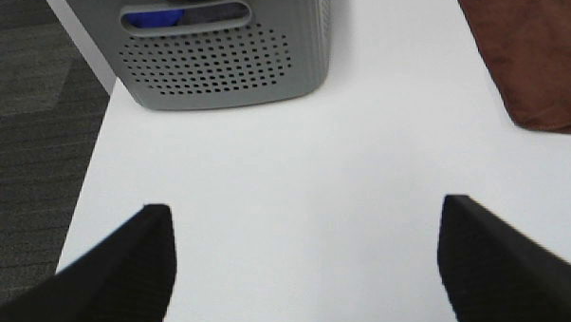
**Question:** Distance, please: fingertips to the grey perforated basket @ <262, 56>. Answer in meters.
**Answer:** 0.360 meters

